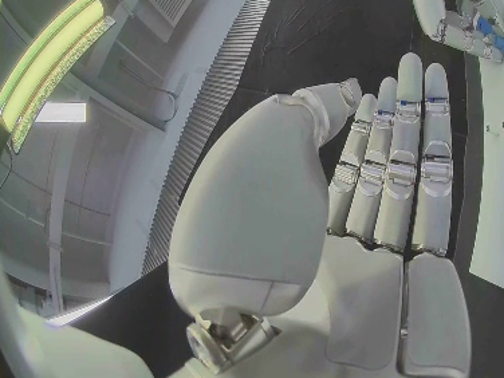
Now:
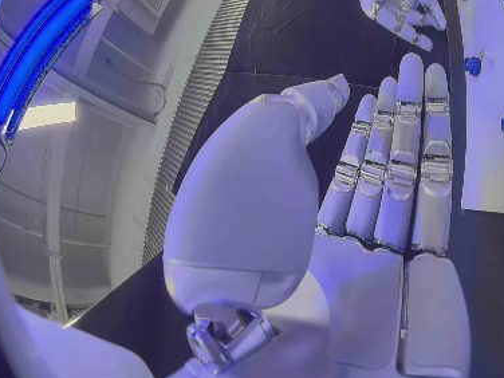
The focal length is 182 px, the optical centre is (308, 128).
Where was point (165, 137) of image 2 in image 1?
[174, 146]
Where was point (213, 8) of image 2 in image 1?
[228, 22]
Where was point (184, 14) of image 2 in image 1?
[199, 25]
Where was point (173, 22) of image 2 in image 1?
[188, 32]
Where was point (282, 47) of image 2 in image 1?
[294, 69]
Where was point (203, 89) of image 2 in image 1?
[214, 102]
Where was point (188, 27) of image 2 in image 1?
[202, 39]
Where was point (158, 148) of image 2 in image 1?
[167, 155]
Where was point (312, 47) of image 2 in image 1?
[325, 71]
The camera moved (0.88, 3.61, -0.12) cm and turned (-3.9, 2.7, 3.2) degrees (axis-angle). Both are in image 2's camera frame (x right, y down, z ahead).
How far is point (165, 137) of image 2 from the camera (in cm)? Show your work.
Same point in image 1: (174, 146)
Lens distortion: too large to triangulate
Depth ≈ 121.6 cm
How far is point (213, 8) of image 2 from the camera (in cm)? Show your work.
Same point in image 1: (228, 22)
Lens distortion: too large to triangulate
Depth ≈ 143.2 cm
